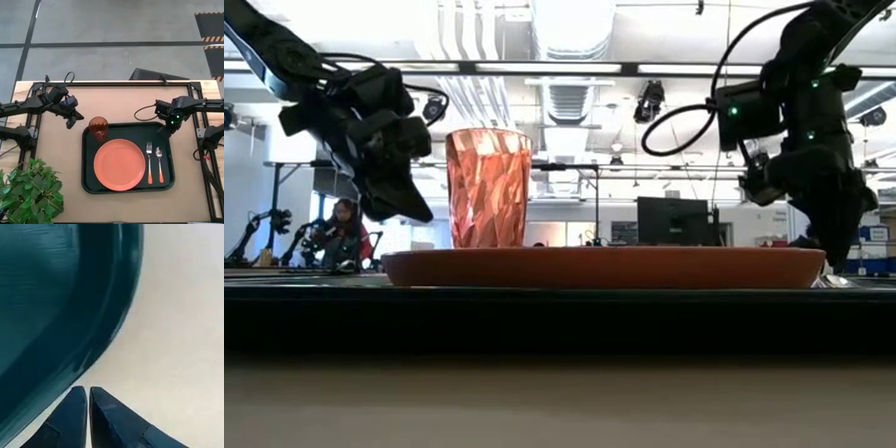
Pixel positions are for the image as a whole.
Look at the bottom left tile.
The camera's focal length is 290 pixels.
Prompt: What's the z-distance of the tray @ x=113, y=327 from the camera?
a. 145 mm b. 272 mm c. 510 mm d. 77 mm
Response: a

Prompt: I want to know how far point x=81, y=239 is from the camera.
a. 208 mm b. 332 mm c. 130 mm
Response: c

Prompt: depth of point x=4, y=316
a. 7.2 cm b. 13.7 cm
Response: b

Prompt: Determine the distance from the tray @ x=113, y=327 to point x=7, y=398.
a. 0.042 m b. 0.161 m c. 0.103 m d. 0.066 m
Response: d

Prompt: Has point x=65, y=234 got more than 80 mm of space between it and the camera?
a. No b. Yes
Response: b

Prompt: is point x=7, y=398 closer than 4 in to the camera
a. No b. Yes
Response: a

